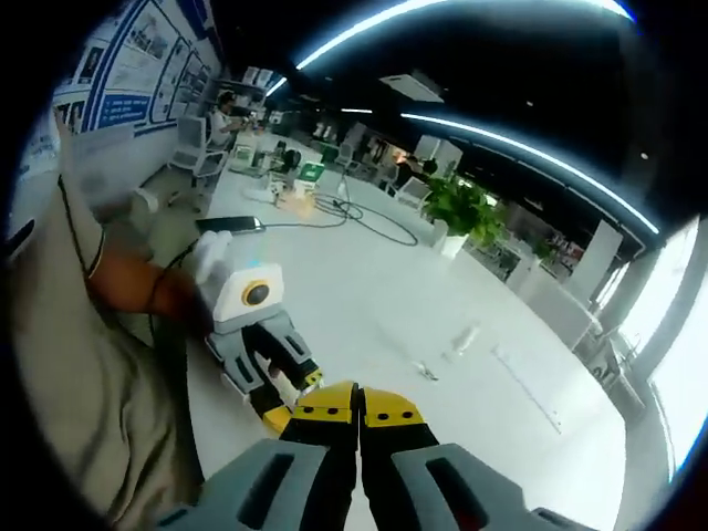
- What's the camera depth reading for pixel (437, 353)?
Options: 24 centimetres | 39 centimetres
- 39 centimetres
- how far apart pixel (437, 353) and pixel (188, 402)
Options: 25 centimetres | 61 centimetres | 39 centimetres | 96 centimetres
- 39 centimetres
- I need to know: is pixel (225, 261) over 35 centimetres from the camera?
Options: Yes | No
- No
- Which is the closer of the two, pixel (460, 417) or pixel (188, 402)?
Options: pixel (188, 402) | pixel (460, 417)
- pixel (188, 402)
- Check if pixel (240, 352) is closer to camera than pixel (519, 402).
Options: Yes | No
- Yes
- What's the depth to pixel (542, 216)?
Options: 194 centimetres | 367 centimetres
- 367 centimetres
